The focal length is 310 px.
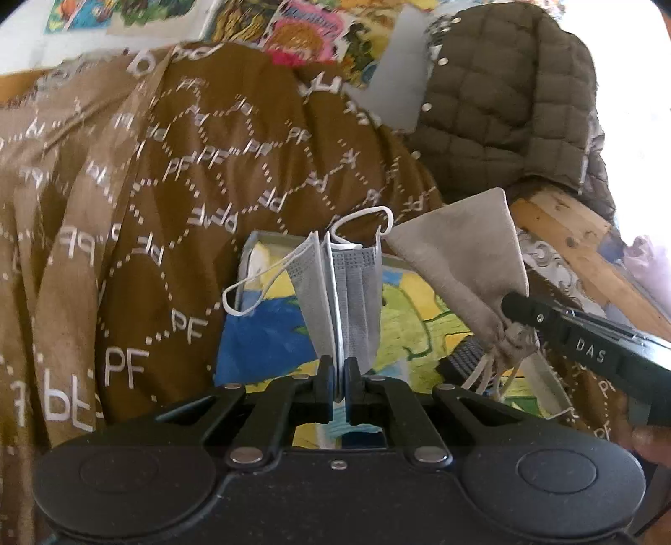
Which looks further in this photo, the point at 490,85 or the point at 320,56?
the point at 320,56

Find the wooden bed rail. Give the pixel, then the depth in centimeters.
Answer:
(578, 243), 50.5 centimeters

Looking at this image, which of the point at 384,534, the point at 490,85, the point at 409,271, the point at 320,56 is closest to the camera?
the point at 384,534

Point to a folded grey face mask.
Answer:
[342,293]

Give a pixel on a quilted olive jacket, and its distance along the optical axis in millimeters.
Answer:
(507, 96), 551 millimeters

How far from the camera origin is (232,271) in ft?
0.979

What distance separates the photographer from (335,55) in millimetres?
746

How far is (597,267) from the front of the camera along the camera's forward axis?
464mm

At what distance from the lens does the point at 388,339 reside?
0.335m

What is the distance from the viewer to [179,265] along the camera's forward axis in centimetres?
24.4

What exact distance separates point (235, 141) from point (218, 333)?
244 millimetres

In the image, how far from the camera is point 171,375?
0.176m

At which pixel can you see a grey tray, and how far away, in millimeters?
(251, 251), 330 millimeters

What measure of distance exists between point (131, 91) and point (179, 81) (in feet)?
0.281

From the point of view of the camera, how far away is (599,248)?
0.472 m

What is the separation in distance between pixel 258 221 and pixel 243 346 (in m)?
0.177

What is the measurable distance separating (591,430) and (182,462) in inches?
17.97

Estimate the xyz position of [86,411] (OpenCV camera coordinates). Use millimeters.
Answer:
(-127, 60, 110)

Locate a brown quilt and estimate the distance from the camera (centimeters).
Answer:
(146, 188), 25.2 centimeters

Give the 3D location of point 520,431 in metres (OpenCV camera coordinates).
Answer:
(0.045, 0.035, 0.063)

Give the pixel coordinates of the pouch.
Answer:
(465, 268)

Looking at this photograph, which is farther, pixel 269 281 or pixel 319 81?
pixel 319 81

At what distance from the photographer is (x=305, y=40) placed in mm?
690
